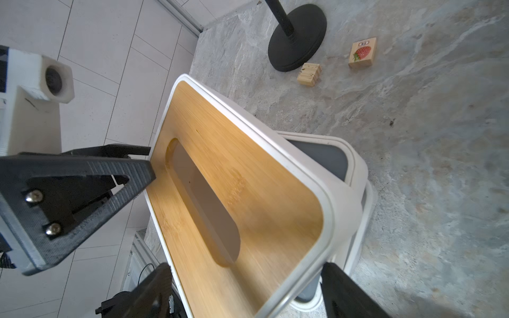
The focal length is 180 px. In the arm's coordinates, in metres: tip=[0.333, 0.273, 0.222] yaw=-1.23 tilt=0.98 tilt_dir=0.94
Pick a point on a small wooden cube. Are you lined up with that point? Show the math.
Small wooden cube: pixel (361, 57)
Going straight down, the gripper lands at: (247, 270)
Gap right in the image ≈ 0.062 m
Gap up in the image ≈ 0.242 m
Image right, in the arm's axes = (cos(yaw), sin(yaw)) = (cos(-1.23), sin(-1.23)) = (0.334, -0.942)
Image up, in the arm's axes = (-sin(yaw), cos(yaw)) = (0.942, 0.334)
Move = gap right × image right + gap up × image up = 0.062 × (0.334, -0.942) + 0.242 × (0.942, 0.334) = (0.249, 0.022) m
Target = tip + move = (0.333, 0.273) + (0.249, 0.022) = (0.582, 0.295) m
Distance to move = √(0.249² + 0.022²) = 0.250 m
Lined up (within 0.02 m)? 0.250 ≥ 0.02, so no
